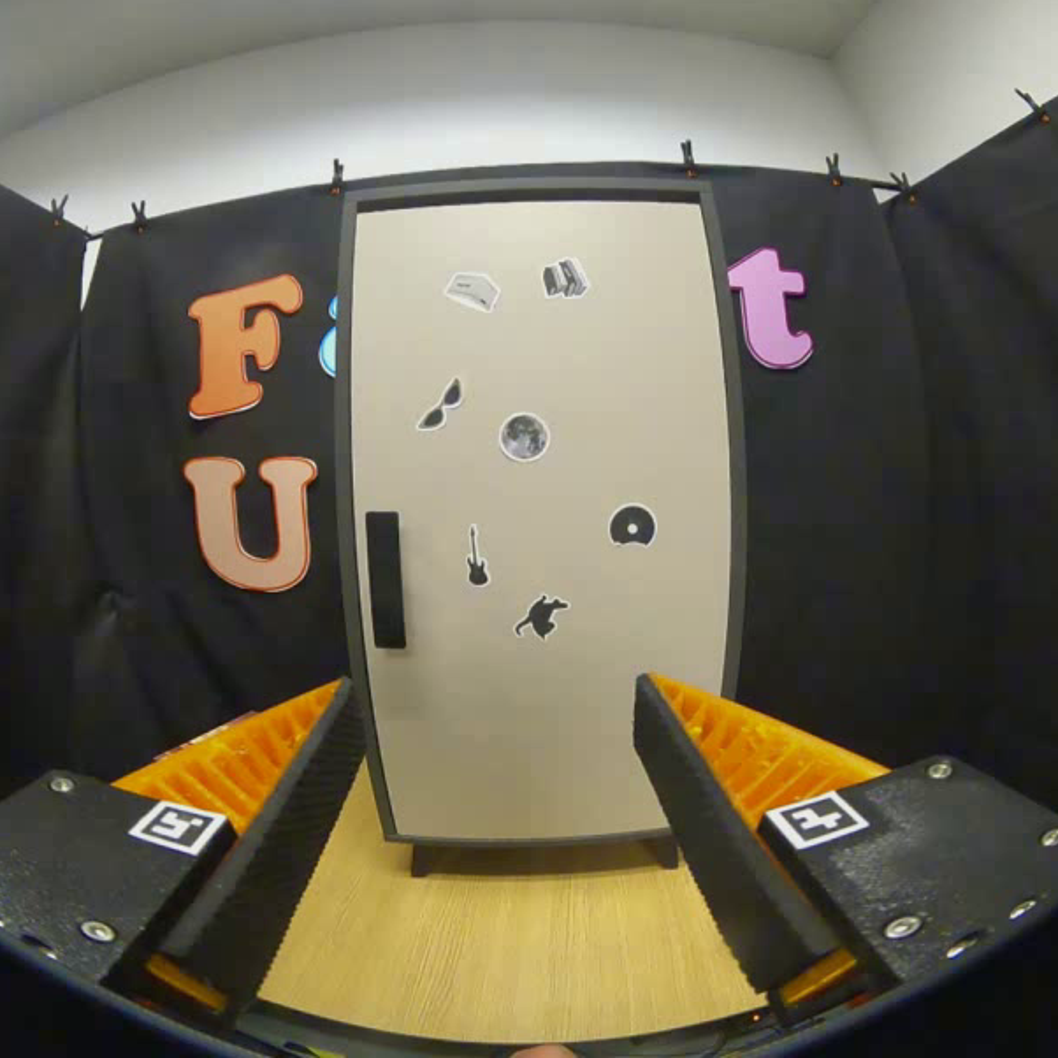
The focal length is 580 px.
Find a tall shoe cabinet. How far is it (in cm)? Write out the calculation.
Pixel: (538, 531)
Opposite edges: (353, 513), (743, 499)
Size in pixels = sqrt((743 - 353)^2 + (513 - 499)^2) = 390 px
True size: about 31.4 cm
Depth = focal length * true size / size in pixels = 580 * 31.4 / 390 = 46.7 cm
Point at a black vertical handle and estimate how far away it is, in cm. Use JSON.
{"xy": [385, 579], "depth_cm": 44.0}
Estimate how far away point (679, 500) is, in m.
0.439
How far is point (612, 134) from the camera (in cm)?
128.8
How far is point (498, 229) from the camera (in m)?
0.445
